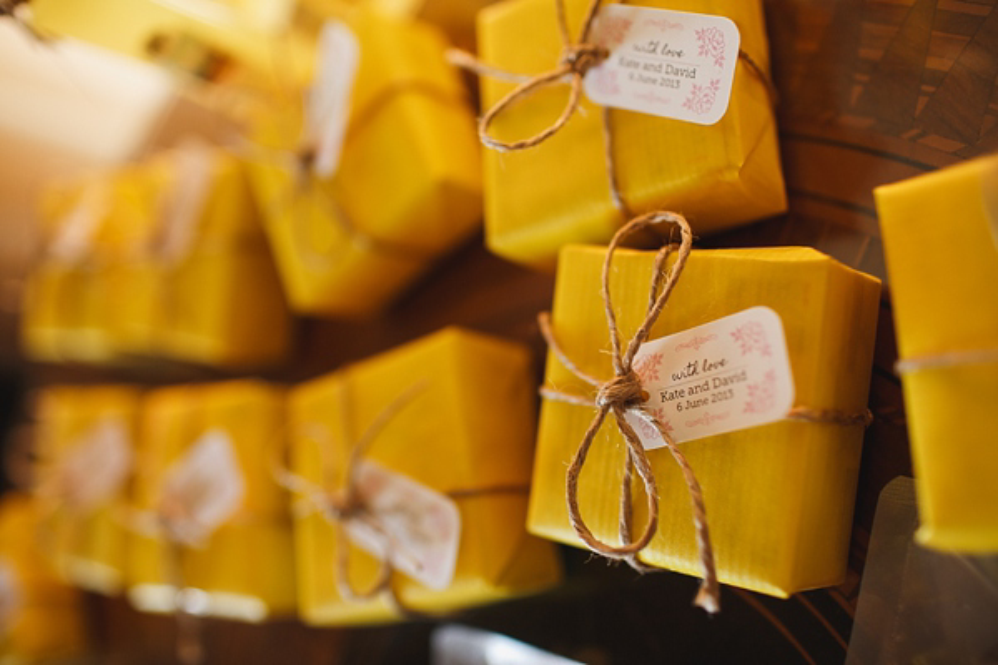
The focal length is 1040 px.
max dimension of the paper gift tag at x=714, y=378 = 3.7 centimeters.
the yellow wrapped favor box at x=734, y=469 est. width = 8.0 centimeters.
